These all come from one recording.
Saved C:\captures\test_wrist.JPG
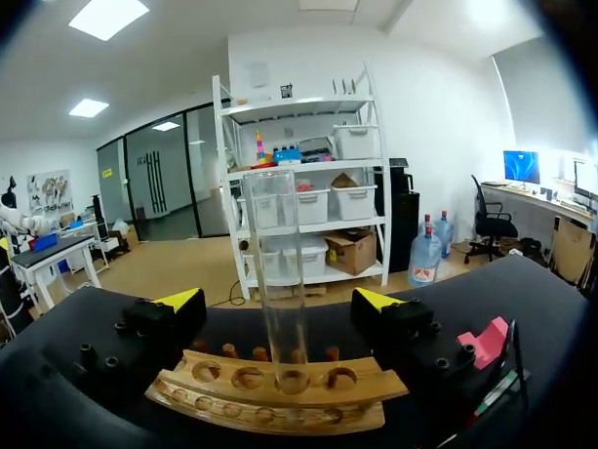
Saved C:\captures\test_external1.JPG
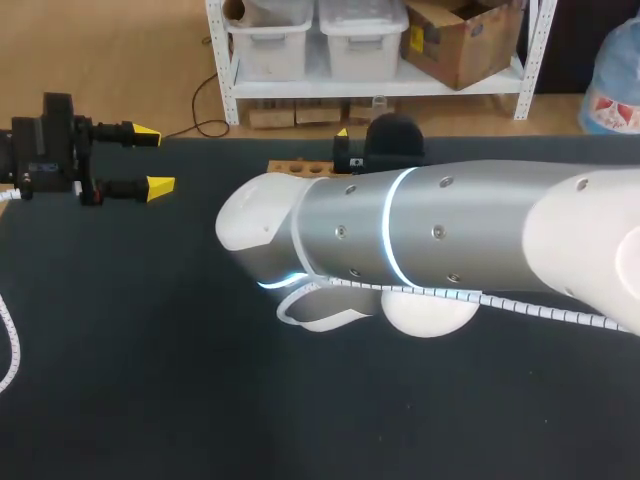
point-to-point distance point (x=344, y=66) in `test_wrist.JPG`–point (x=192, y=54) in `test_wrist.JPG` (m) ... 2.1
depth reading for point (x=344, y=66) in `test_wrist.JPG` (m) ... 1.5
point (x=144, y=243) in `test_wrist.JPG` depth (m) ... 3.1
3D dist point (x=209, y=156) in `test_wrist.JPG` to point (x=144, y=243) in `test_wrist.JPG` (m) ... 2.1
